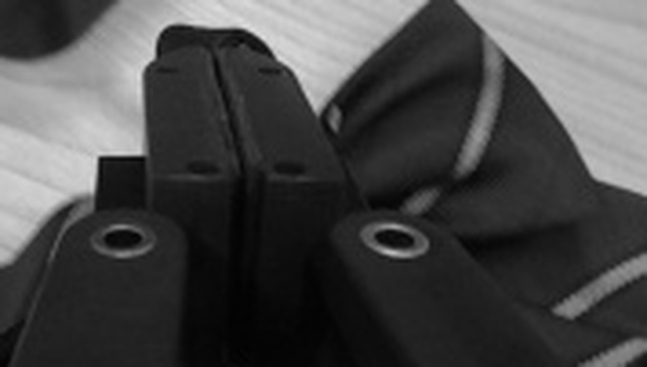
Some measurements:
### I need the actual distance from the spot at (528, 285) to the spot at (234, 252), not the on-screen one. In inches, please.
4.3 inches

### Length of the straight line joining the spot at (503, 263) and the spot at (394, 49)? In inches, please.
2.2 inches

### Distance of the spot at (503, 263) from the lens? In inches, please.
7.2 inches

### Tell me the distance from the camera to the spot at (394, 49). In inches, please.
7.9 inches

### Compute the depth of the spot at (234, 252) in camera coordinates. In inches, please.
3.5 inches

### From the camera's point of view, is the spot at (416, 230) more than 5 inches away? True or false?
false

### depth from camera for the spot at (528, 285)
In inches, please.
7.2 inches

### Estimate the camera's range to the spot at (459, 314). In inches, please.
2.7 inches

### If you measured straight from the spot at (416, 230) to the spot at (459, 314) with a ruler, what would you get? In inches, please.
0.5 inches

